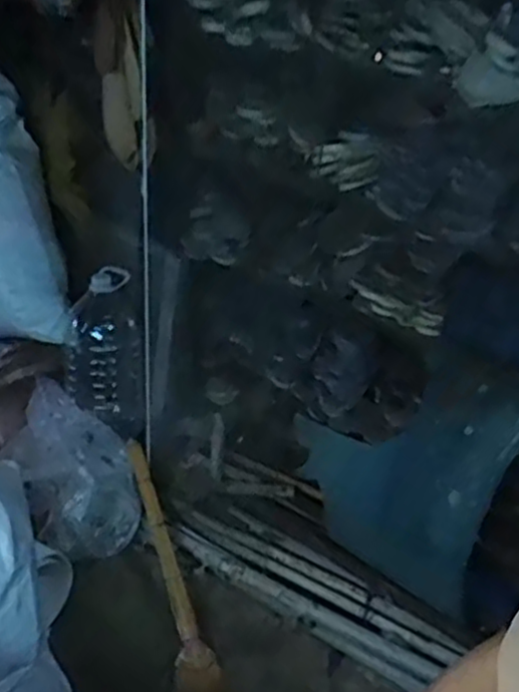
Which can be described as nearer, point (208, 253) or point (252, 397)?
point (208, 253)

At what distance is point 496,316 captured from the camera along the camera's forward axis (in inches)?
53.11

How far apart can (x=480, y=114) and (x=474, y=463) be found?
2.022ft

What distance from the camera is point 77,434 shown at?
170.7 cm

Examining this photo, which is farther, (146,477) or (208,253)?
(146,477)

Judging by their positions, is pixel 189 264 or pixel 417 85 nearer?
pixel 417 85

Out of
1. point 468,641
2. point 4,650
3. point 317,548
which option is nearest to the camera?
point 4,650

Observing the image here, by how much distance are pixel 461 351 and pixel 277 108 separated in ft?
1.88

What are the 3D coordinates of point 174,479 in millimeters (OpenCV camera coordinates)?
(-220, 345, 1849)

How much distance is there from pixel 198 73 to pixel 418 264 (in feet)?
1.80

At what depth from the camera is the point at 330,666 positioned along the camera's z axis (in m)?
1.57

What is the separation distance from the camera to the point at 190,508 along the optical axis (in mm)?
1825

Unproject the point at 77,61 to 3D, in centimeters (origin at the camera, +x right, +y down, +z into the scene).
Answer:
(-43.0, -66.5, 178.3)

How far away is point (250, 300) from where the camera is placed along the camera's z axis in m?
1.67

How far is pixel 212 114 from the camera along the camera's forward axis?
1.51 meters

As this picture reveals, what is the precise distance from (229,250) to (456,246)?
1.633 ft

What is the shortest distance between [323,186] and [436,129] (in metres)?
0.23

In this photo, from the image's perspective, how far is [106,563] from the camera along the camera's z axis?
1.79 m

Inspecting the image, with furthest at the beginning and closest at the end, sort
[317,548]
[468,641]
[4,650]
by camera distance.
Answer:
[317,548] > [468,641] > [4,650]

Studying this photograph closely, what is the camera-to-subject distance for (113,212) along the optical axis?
5.674 ft

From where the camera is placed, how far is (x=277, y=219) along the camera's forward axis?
147.8 cm

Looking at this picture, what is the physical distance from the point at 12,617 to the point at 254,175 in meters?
0.94

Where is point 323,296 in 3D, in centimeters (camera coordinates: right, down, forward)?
(13.1, -9.9, 151.8)
